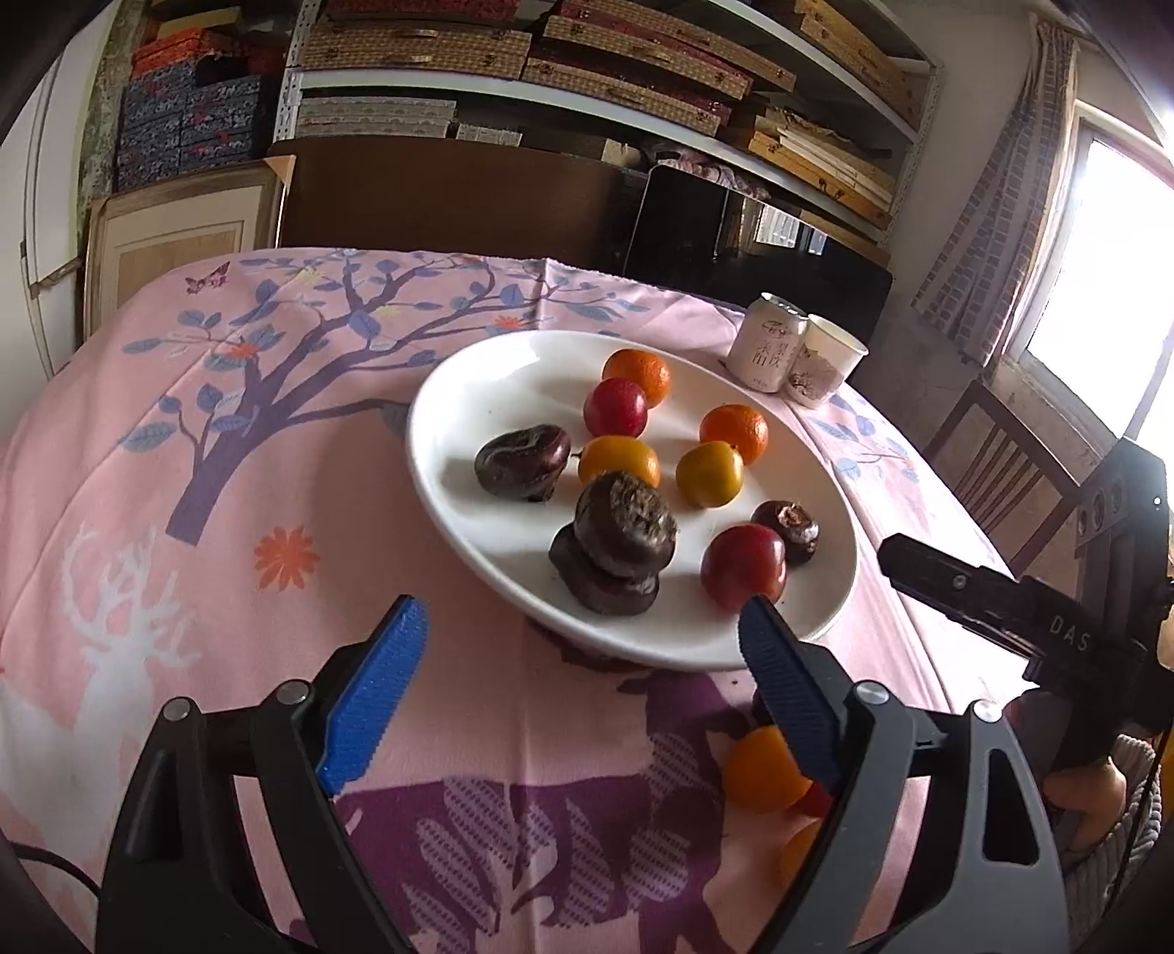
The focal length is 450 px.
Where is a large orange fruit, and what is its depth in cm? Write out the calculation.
Position in the image: (646, 369)
Edge pixels: (611, 355), (669, 391)
Size in the image = √((669 − 611)² + (391 − 355)²) = 68 px
Real size ≈ 4.4 cm
Depth = focal length × real size ÷ size in the image = 450 × 4.4 ÷ 68 = 29.1 cm
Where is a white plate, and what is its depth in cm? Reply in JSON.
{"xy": [507, 382], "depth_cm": 27.8}
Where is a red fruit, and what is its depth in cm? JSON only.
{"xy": [743, 561], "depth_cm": 17.5}
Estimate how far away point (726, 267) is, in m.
1.07
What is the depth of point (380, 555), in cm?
17.9
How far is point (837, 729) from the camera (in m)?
0.06
